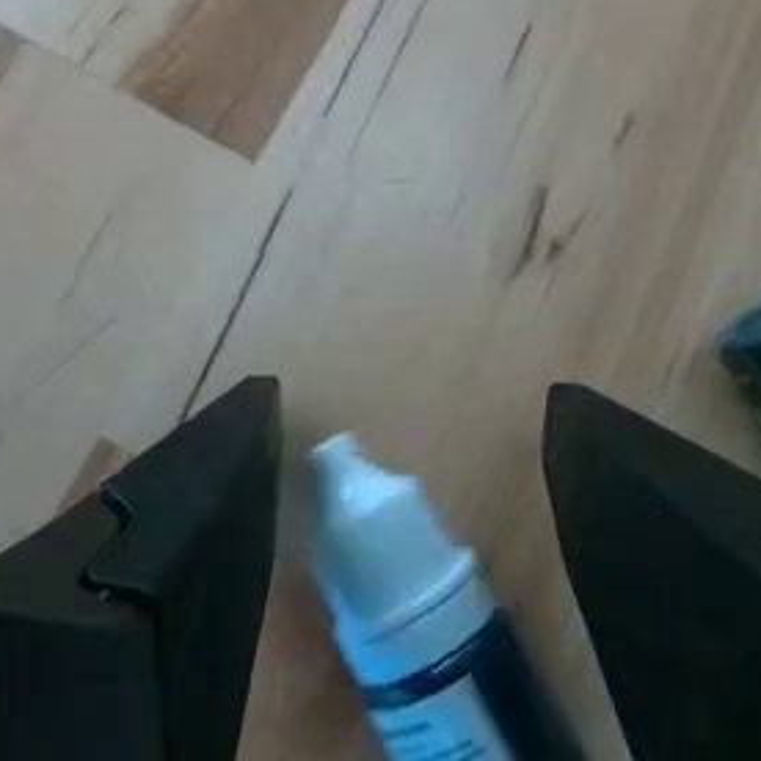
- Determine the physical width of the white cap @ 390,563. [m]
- 0.016m.
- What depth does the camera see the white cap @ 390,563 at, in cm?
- 9.9cm.
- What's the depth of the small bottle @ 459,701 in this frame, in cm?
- 9.6cm.
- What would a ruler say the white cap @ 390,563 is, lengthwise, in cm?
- 2.3cm.
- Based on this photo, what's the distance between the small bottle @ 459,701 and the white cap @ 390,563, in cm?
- 1.6cm.
